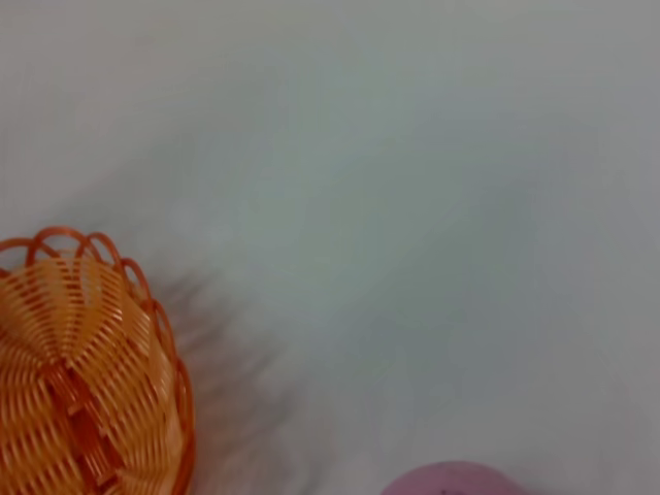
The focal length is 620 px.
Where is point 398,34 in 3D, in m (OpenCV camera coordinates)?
(0.041, -0.142, 0.416)

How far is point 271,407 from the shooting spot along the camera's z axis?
0.28 metres

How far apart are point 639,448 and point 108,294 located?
23.9 centimetres

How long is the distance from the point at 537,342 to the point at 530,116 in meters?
0.14

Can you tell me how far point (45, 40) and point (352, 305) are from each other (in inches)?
15.82

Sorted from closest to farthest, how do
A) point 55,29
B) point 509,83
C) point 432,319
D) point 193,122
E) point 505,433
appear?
point 505,433 < point 432,319 < point 509,83 < point 193,122 < point 55,29

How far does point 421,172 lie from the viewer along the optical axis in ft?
1.11

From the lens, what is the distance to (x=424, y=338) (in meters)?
0.28

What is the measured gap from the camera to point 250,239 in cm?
34.2

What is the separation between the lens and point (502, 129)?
0.34 metres

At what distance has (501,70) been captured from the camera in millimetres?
370

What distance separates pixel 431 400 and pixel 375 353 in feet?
0.11

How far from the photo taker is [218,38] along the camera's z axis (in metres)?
0.47

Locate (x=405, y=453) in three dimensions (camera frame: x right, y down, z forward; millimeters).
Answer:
(28, 82, 252)

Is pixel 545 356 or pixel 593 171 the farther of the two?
pixel 593 171

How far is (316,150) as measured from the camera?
371mm

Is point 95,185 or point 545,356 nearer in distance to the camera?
point 545,356

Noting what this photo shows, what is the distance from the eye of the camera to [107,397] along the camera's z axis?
288 millimetres

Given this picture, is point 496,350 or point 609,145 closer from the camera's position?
point 496,350

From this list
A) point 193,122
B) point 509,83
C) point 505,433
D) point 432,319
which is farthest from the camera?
point 193,122

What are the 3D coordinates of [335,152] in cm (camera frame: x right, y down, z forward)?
(-0.1, -5.7, 36.6)

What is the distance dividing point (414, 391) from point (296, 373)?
0.06 meters

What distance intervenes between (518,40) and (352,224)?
6.33 inches
